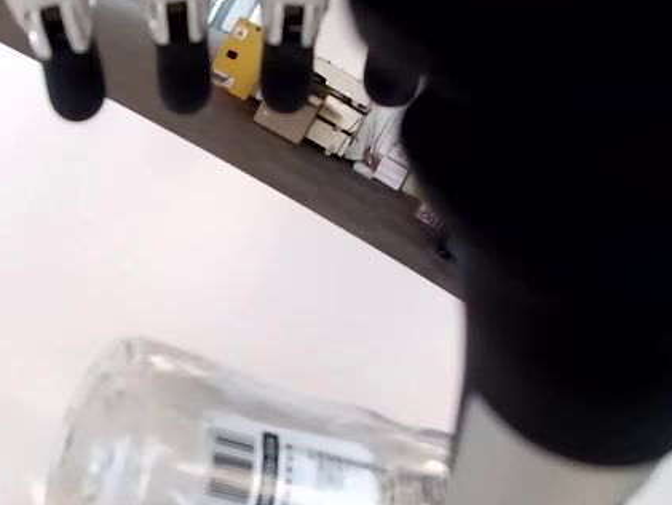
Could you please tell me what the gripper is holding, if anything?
The gripper doesn't appear to be holding anything.
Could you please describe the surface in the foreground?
It is a plain white surface, like a tabletop, above a dark floor.
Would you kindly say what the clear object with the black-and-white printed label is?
A transparent bottle
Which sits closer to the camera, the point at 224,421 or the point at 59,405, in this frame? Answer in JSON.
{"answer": "point at 224,421"}
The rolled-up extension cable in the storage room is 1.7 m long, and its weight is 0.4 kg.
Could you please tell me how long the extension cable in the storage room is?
1.7 m
